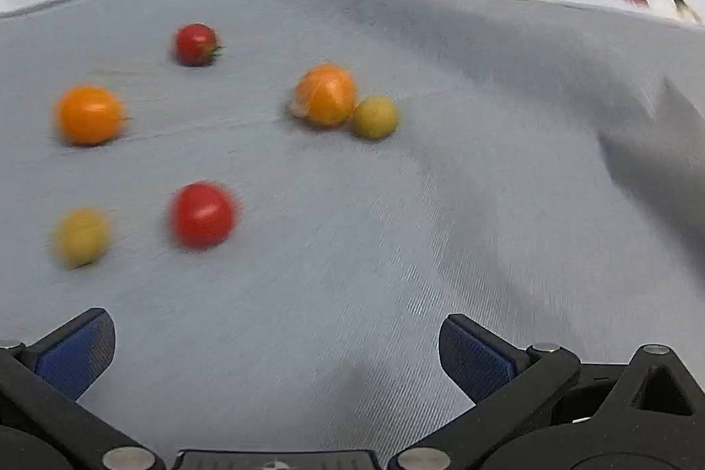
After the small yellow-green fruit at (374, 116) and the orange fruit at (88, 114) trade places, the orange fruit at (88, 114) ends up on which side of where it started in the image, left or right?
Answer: right
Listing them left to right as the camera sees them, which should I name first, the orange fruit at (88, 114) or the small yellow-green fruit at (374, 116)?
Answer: the orange fruit
